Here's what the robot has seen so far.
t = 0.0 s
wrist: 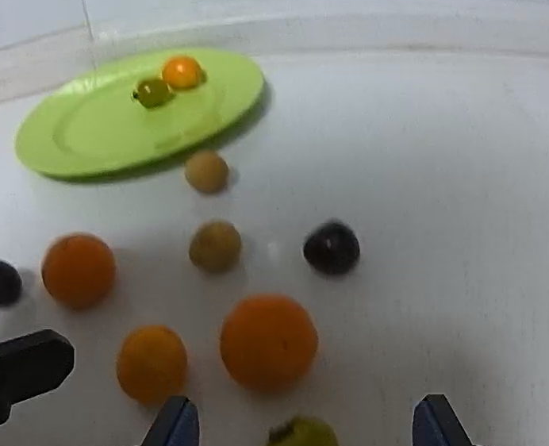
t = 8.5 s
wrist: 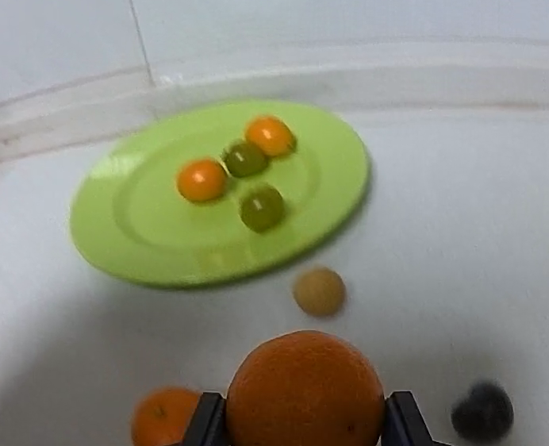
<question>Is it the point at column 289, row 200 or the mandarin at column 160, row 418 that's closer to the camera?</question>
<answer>mandarin at column 160, row 418</answer>
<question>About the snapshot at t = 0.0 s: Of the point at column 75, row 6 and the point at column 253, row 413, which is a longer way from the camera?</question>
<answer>point at column 75, row 6</answer>
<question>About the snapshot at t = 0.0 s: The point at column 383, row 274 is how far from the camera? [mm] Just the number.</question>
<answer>246</answer>
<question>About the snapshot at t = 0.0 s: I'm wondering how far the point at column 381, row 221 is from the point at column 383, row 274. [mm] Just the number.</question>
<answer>42</answer>
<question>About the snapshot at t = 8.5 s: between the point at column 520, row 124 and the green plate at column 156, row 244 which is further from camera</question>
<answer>point at column 520, row 124</answer>
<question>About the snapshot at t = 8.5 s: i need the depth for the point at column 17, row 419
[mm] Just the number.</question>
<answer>230</answer>
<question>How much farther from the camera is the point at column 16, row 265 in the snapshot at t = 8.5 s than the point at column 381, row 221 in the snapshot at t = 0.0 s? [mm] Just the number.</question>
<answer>60</answer>
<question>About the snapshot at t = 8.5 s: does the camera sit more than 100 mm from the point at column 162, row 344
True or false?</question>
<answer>True</answer>
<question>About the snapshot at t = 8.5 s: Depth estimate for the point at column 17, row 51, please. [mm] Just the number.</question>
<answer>425</answer>
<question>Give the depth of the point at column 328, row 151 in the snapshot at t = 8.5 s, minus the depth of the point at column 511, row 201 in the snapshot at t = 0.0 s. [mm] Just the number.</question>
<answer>74</answer>
